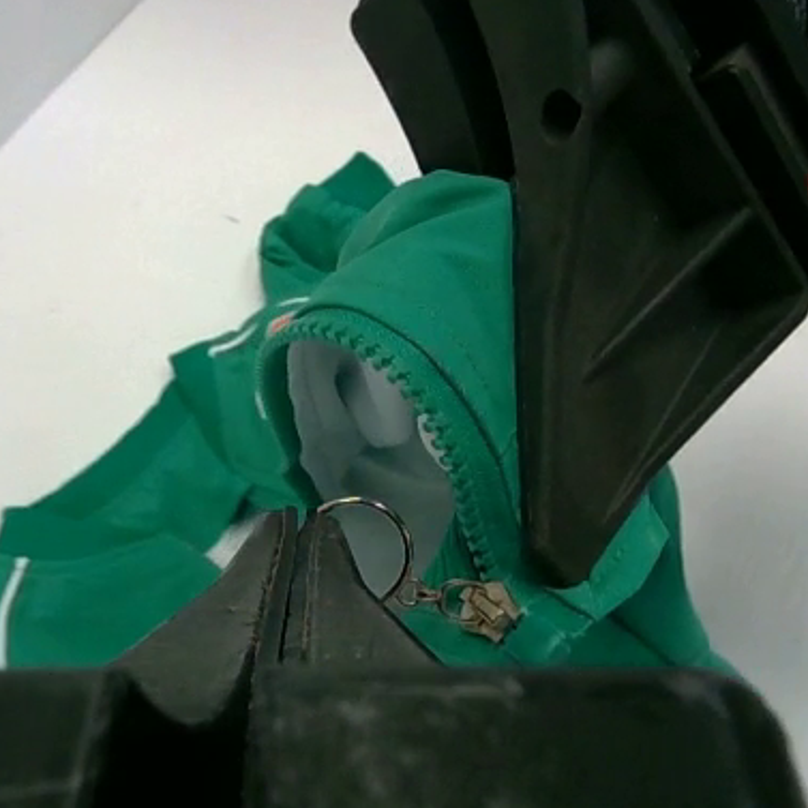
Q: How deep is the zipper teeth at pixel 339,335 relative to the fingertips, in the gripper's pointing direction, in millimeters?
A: 21 millimeters
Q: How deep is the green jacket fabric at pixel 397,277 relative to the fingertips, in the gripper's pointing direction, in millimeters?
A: 31 millimeters
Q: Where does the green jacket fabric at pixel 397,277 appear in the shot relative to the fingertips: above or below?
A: above
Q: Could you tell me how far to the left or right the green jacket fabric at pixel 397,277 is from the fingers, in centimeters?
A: 1.7 centimeters to the right
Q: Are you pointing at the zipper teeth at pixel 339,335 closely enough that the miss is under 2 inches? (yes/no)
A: yes
